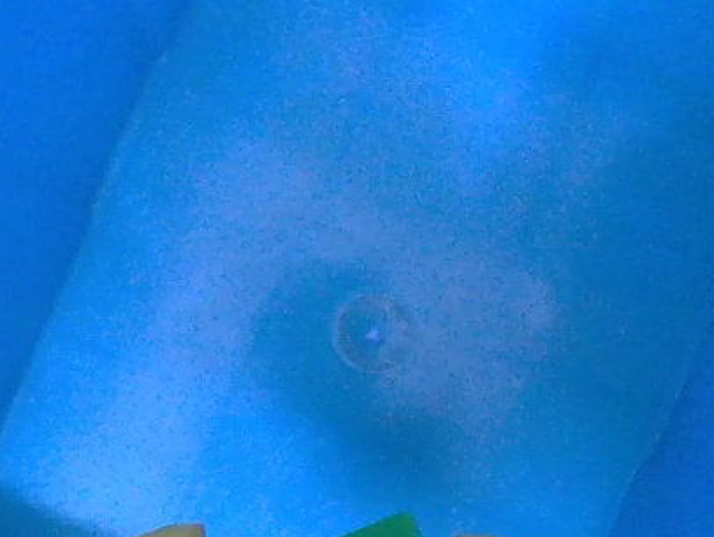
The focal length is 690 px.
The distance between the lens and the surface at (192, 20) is 143 mm.
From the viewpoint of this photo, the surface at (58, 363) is 137 mm away.
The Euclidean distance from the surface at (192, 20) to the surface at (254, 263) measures 52 mm.
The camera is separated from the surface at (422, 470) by 142 mm.
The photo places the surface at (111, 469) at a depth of 137 mm.
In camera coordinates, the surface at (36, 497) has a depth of 135 mm.
